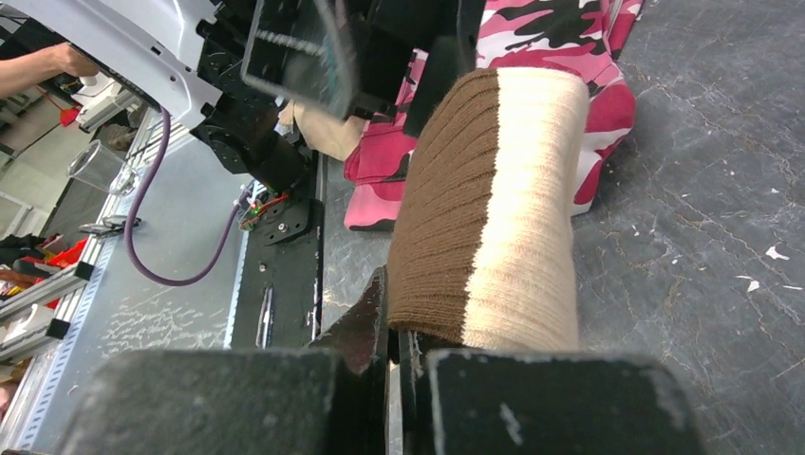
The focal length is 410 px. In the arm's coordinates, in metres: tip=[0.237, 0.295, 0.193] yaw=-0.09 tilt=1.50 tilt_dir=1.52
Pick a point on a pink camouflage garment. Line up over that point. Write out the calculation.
Pink camouflage garment: at (563, 35)
Where the gripper would land: (520, 386)
Error right in the picture: about 0.101 m
Error up in the picture: about 0.299 m
Picture right, in the arm's axes = (cos(yaw), sin(yaw)) = (cos(-0.09), sin(-0.09)) = (0.996, -0.090)
Picture up, in the arm's axes = (-sin(yaw), cos(yaw)) = (0.090, 0.996)
Move = error right * picture right + error up * picture up = 0.101 * (0.996, -0.090) + 0.299 * (0.090, 0.996) = (0.128, 0.289) m
Goal = tip + move = (0.237, 0.295) + (0.128, 0.289) = (0.365, 0.584) m
Distance to move = sqrt(0.128^2 + 0.289^2) = 0.316 m
Lined up before moving (within 0.02 m)? 0.316 >= 0.02, so no
